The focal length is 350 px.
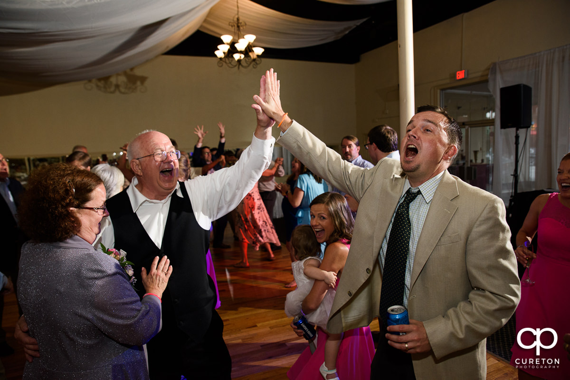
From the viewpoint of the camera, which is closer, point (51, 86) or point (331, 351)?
point (331, 351)

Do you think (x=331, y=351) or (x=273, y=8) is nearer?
(x=331, y=351)

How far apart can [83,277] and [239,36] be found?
18.8 feet

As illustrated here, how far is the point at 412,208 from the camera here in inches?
51.4

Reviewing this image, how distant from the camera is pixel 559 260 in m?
1.97

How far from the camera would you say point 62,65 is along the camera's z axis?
4730mm

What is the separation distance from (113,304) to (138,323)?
0.12 meters

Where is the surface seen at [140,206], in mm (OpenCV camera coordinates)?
(-643, 74, 1570)

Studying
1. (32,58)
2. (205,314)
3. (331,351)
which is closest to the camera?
(205,314)

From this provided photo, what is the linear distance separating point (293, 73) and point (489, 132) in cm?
498

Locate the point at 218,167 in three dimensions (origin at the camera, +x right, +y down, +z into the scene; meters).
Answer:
(-1.11, -0.38, 5.91)

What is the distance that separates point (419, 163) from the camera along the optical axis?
1.24m

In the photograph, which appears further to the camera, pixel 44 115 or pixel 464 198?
pixel 44 115

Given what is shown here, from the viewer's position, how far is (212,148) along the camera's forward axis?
25.3 ft

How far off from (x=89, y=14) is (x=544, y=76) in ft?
20.6

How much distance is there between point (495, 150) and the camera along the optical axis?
20.7 feet

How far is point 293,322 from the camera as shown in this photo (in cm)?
210

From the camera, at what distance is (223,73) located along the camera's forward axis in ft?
28.7

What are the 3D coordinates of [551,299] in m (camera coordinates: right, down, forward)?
(1.47, 0.60, 1.95)

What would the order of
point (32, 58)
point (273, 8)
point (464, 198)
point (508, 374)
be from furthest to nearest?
1. point (273, 8)
2. point (32, 58)
3. point (508, 374)
4. point (464, 198)

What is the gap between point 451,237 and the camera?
45.3 inches

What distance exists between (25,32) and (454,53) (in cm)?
706

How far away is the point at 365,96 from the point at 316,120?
1.53 metres
